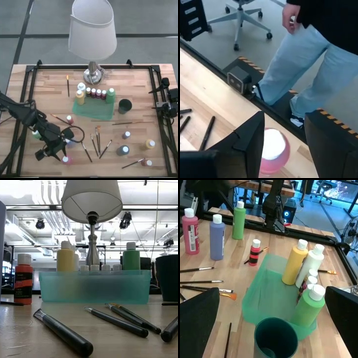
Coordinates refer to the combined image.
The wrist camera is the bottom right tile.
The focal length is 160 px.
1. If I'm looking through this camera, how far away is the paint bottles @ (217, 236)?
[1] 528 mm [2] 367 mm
1
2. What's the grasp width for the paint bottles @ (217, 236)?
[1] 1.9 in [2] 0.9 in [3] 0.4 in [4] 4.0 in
1
